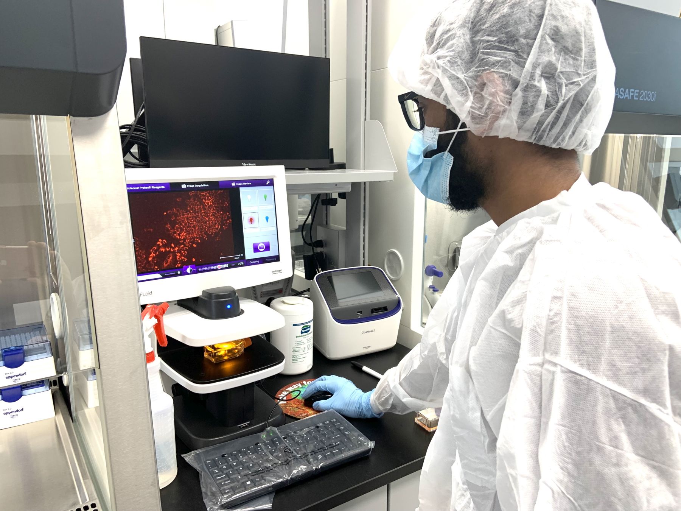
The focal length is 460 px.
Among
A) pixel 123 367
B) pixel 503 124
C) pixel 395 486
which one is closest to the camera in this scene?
pixel 123 367

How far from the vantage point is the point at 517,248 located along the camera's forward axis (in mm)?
752

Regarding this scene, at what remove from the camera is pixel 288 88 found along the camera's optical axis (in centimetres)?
139

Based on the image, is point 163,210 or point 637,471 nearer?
point 637,471

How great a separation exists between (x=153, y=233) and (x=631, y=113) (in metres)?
1.17

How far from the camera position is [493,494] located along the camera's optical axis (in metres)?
0.75

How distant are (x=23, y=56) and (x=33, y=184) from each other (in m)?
0.84

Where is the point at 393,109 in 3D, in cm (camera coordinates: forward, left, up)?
(155, -18, 49)

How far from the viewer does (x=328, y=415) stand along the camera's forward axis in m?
1.07

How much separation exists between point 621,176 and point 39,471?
1555 millimetres

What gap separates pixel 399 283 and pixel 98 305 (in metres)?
1.31

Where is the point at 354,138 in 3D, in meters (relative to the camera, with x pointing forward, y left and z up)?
(1.61, -0.05, 0.41)

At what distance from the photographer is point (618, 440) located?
1.89 ft

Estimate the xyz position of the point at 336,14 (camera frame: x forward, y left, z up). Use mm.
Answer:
(1669, 14, 877)

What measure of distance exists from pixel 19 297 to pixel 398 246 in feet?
3.66

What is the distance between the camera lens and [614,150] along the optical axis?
131 centimetres

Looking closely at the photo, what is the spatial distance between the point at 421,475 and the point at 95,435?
0.60 meters

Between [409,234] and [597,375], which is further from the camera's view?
[409,234]

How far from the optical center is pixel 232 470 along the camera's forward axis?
2.88ft

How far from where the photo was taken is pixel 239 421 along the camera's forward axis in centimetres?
103

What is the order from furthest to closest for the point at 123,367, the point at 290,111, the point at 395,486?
the point at 290,111
the point at 395,486
the point at 123,367

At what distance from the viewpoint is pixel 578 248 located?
66 cm

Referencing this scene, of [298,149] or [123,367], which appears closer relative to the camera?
[123,367]
